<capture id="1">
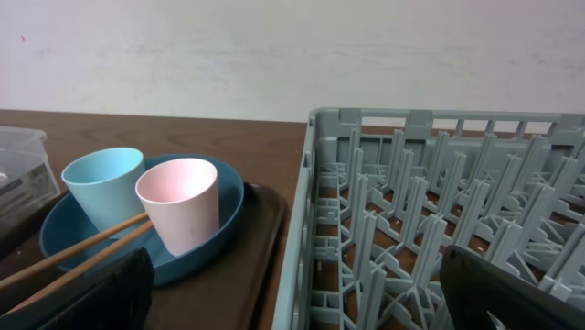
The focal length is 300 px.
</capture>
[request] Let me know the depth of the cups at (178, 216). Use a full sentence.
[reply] The depth of the cups at (178, 216) is 26.0 cm.
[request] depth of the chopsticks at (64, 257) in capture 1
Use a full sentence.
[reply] Along the camera's viewing axis, the chopsticks at (64, 257) in capture 1 is 24.5 cm out.
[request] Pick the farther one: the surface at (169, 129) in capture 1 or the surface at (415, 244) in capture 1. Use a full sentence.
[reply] Of the surface at (169, 129) in capture 1 and the surface at (415, 244) in capture 1, the camera is farther from the surface at (169, 129) in capture 1.
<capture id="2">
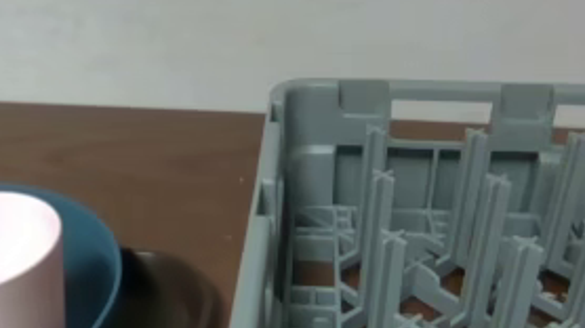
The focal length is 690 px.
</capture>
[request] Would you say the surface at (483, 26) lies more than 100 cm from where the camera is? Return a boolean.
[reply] false
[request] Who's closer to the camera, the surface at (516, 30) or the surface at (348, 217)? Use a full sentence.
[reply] For the surface at (516, 30) versus the surface at (348, 217), closer to the camera is the surface at (348, 217).
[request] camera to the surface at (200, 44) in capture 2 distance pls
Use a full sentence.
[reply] The range from the camera to the surface at (200, 44) in capture 2 is 58.1 cm.
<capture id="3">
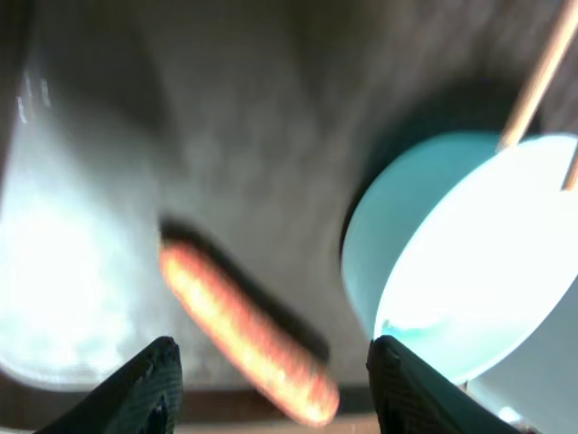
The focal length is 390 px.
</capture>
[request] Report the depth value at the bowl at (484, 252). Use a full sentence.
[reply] The image puts the bowl at (484, 252) at a depth of 21.1 cm.
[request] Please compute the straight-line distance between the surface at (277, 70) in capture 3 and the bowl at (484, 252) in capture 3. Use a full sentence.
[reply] Taking depth into account, the surface at (277, 70) in capture 3 and the bowl at (484, 252) in capture 3 are 14.9 cm apart.
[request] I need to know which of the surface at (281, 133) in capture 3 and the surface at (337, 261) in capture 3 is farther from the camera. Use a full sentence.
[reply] Comparing the surface at (281, 133) in capture 3 with the surface at (337, 261) in capture 3, the object at greater depth is the surface at (337, 261) in capture 3.
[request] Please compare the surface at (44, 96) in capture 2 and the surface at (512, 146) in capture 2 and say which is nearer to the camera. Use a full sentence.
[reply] Of the surface at (512, 146) in capture 2 and the surface at (44, 96) in capture 2, the one nearer the lens is the surface at (512, 146) in capture 2.
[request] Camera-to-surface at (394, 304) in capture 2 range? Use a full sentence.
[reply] The image puts the surface at (394, 304) in capture 2 at a depth of 30.1 cm.
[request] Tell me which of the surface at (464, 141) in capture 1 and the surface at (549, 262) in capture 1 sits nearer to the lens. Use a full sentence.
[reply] Between the surface at (464, 141) in capture 1 and the surface at (549, 262) in capture 1, the one closer to the camera is the surface at (549, 262) in capture 1.
